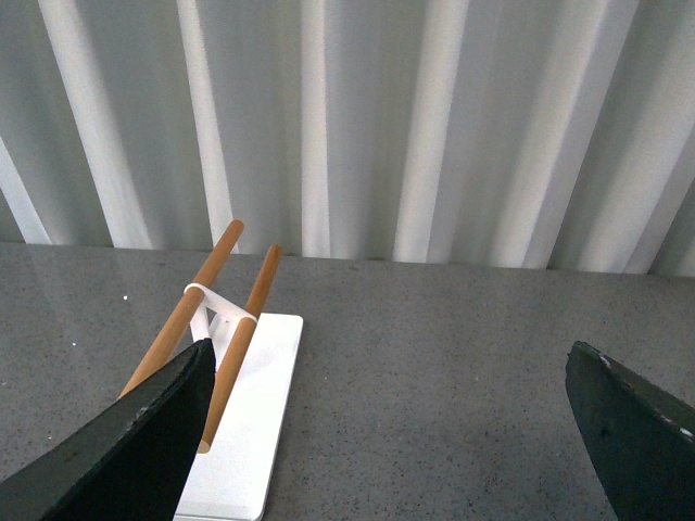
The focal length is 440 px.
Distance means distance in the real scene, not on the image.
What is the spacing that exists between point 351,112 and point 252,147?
14.8 centimetres

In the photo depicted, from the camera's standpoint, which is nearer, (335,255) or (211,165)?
(211,165)

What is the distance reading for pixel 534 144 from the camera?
592mm

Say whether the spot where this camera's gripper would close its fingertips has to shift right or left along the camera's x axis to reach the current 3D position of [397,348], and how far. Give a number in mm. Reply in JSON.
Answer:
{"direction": "right", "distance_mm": 51}

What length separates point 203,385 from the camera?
94mm

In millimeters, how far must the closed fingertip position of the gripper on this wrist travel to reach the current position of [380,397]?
365

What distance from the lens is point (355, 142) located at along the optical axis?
1.948 ft

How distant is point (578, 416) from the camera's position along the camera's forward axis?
0.095 m

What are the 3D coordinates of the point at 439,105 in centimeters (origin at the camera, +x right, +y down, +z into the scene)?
(11.7, -20.6, 54.9)

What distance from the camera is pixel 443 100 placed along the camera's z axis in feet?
1.785

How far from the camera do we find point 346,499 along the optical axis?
1.162ft

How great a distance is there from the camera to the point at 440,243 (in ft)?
2.215

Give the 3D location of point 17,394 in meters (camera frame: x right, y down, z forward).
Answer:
(-0.333, 0.128, 0.433)

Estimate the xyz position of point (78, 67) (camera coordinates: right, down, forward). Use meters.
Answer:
(-0.330, -0.246, 0.527)

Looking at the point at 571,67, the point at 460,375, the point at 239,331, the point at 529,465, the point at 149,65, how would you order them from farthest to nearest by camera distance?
1. the point at 149,65
2. the point at 571,67
3. the point at 460,375
4. the point at 529,465
5. the point at 239,331

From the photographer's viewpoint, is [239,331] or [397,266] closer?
[239,331]

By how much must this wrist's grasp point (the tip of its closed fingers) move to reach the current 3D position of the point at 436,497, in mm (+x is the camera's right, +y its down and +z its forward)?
(65, 171, 257)

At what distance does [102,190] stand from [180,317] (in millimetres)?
418

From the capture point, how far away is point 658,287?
2.153ft

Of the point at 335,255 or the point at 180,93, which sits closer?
the point at 180,93

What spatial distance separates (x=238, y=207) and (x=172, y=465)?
1.923 ft

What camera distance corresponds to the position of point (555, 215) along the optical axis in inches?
25.28

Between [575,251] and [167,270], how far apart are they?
2.111ft

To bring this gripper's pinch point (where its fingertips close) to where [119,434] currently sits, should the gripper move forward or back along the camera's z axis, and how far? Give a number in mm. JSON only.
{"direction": "back", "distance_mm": 33}

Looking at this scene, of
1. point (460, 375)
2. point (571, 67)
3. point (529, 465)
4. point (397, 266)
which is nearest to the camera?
point (529, 465)

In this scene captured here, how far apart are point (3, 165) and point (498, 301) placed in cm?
72.7

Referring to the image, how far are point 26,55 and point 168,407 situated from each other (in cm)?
68.9
